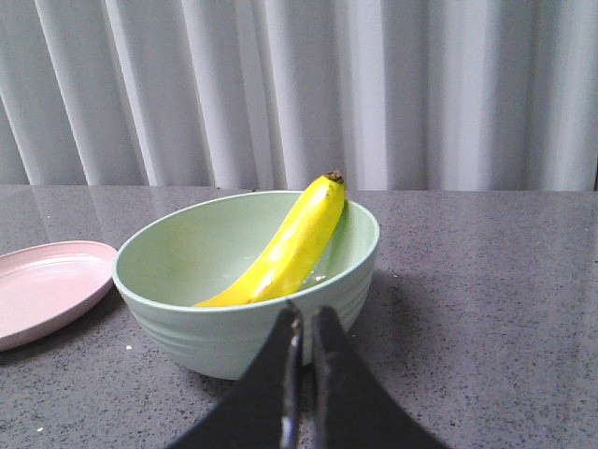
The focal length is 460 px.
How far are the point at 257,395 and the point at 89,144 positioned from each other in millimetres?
866

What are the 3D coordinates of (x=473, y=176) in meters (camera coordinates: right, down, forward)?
(0.239, -0.054, 0.644)

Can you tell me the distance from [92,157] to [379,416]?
2.916 feet

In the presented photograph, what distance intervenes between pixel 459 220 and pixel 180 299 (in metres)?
0.344

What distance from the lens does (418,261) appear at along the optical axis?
477mm

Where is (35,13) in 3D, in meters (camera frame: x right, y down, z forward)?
(-0.444, -0.333, 0.764)

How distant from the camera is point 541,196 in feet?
1.963

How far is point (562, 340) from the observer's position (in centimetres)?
34.5

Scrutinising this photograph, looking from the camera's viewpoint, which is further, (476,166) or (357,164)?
(357,164)

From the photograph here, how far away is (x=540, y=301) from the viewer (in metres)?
0.391

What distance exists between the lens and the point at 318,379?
0.087 meters

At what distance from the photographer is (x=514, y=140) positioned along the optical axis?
621mm

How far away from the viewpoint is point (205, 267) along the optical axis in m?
0.420

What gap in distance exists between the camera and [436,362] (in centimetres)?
33.6

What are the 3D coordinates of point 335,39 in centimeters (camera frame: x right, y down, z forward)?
(4.6, -24.3, 64.0)

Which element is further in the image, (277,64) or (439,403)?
(277,64)

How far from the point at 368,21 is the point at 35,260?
1.664 ft

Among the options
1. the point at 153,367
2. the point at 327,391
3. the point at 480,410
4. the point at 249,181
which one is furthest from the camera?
the point at 249,181

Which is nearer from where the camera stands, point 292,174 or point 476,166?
point 476,166

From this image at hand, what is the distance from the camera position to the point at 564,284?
41.1 centimetres

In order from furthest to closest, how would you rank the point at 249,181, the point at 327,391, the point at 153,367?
1. the point at 249,181
2. the point at 153,367
3. the point at 327,391

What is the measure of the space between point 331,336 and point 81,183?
916 millimetres

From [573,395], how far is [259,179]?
22.45 inches
